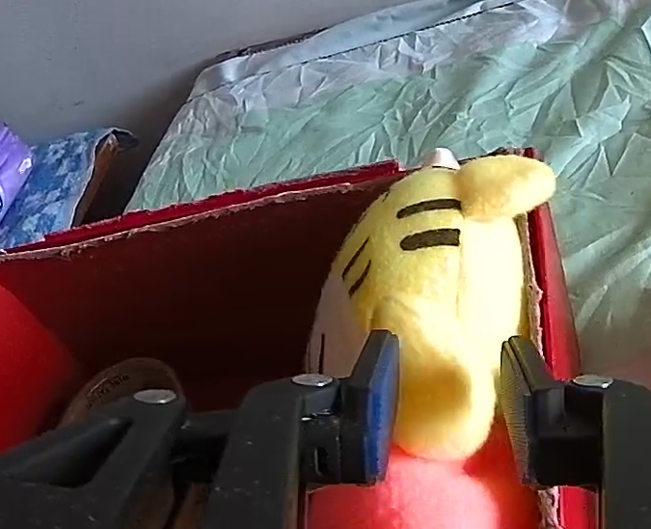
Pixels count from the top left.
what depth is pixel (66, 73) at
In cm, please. 77.8 cm
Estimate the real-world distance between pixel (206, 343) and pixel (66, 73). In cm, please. 53.4 cm
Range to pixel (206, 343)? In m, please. 0.375 m
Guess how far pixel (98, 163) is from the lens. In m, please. 0.684 m
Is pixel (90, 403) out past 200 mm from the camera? yes
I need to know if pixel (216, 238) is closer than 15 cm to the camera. no
